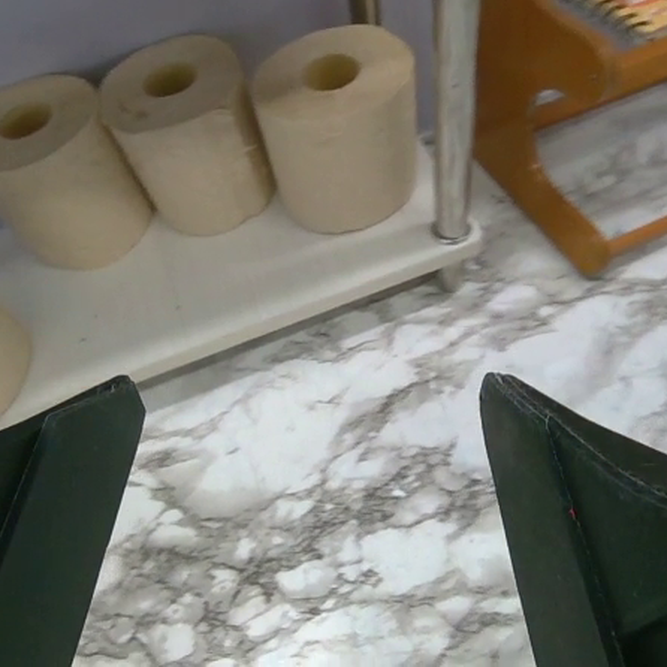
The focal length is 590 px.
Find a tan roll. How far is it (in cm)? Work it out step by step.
Location: (35, 147)
Opposite edges: (7, 87), (92, 268)
Apparent span = sqrt((92 - 7)^2 + (268 - 87)^2) = 200 px
Real span: about 14.8 cm
Depth = focal length * real span / apparent span = 590 * 14.8 / 200 = 43.7 cm
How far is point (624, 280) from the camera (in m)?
0.473
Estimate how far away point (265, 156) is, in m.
0.454
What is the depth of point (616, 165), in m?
0.540
